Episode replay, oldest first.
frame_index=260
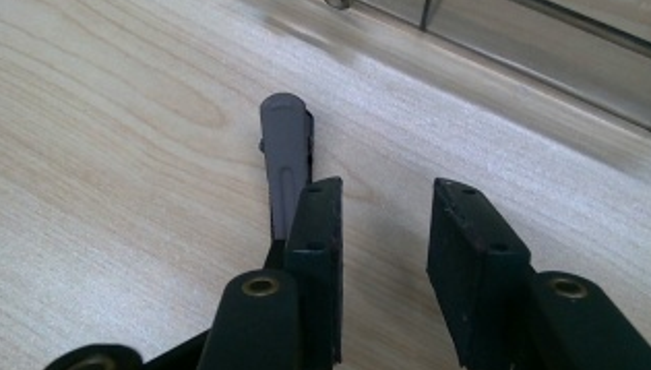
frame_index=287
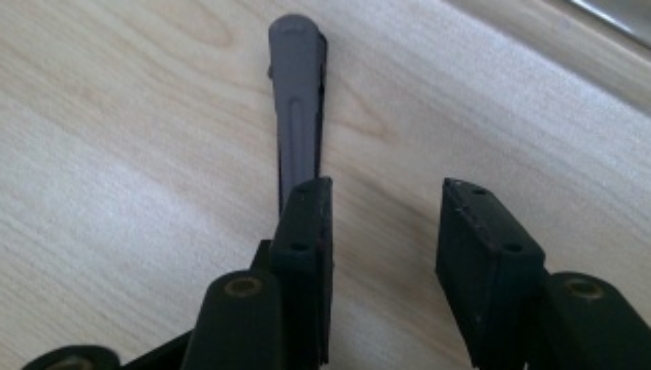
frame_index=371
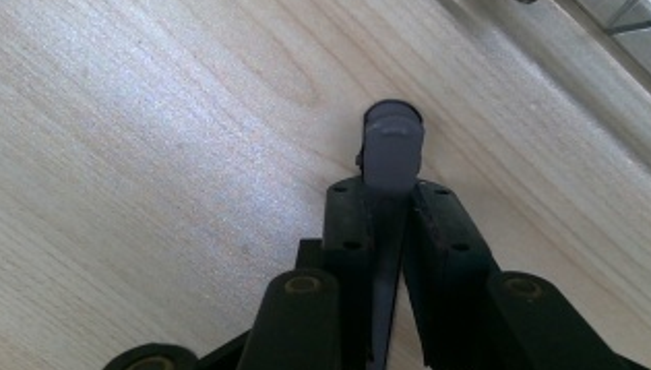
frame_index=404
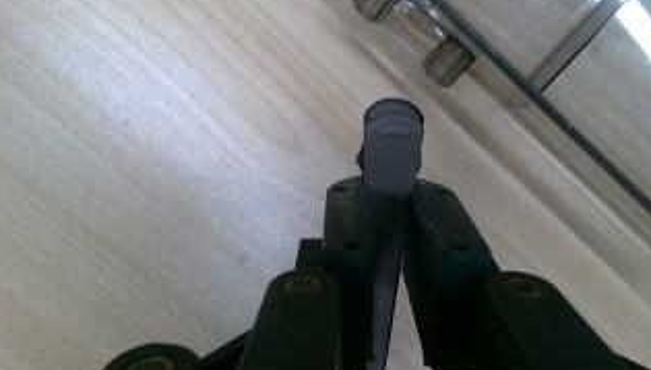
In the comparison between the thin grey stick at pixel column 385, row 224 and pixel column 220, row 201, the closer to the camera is the thin grey stick at pixel column 385, row 224.
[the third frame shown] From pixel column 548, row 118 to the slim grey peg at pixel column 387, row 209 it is 1.8 inches.
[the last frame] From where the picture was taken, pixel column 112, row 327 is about 6.2 inches away.
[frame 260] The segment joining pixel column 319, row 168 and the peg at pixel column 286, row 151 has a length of 0.5 inches.
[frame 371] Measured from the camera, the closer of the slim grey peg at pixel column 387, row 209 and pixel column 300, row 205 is the slim grey peg at pixel column 387, row 209.
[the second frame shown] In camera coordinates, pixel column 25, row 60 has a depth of 5.1 inches.
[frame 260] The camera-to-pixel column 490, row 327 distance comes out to 2.8 inches.
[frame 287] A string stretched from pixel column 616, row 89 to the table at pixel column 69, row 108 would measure 5.7 inches.
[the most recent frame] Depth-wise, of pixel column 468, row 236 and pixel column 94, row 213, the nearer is pixel column 468, row 236.
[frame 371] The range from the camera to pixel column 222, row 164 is 4.3 inches.
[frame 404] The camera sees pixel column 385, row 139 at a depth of 3.4 inches.
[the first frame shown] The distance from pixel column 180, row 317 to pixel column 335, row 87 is 3.0 inches.
